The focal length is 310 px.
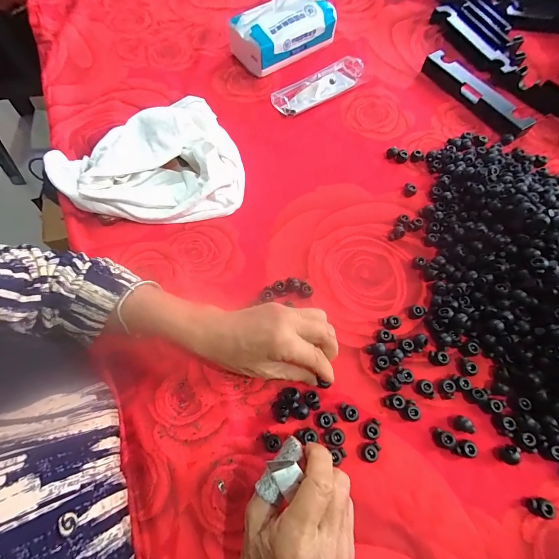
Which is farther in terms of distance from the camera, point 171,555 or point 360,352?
point 360,352

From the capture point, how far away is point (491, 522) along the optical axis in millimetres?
271

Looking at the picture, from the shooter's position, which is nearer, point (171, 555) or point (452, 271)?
point (171, 555)

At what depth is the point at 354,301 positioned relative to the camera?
0.362 meters

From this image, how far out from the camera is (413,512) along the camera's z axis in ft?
0.899

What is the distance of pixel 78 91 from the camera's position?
49.1 cm

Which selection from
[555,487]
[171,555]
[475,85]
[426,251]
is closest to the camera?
[171,555]

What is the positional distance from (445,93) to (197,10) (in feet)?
1.549

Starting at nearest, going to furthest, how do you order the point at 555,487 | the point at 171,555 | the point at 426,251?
the point at 171,555
the point at 555,487
the point at 426,251

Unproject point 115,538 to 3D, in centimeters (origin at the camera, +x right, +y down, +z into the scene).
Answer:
(-11.6, 18.3, 22.0)

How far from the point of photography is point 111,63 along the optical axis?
523 millimetres

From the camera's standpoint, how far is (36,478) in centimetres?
19.7

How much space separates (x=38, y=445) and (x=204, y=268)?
220 millimetres

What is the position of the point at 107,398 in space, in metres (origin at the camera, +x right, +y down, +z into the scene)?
(-0.156, 0.108, 0.284)

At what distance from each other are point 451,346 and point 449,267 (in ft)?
0.300

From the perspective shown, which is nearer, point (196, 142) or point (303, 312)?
point (303, 312)

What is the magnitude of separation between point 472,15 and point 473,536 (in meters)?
0.748

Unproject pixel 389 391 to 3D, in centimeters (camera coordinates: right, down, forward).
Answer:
(11.2, 11.3, 31.4)

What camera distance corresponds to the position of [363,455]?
0.290m

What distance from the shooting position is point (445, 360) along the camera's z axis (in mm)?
319

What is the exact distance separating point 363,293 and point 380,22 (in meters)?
0.535

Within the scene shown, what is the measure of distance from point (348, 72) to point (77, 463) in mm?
597

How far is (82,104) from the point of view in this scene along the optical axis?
1.576 feet
